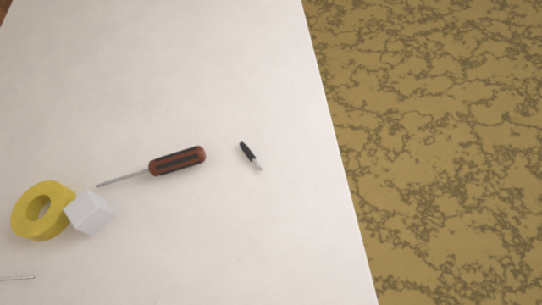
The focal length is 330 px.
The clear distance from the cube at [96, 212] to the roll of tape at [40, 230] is 1.3 cm.
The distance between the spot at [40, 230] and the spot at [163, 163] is 15.3 cm.
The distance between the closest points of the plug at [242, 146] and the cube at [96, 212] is 16.1 cm.
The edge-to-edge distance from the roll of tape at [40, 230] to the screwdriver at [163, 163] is 3.3 cm.
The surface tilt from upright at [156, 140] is 90°.
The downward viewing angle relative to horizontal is 59°.
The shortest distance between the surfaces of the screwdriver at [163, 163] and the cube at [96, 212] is 1.1 cm.
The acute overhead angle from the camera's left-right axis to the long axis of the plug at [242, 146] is 57°.
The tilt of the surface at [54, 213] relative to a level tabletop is 1°.
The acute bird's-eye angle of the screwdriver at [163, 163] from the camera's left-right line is 13°.
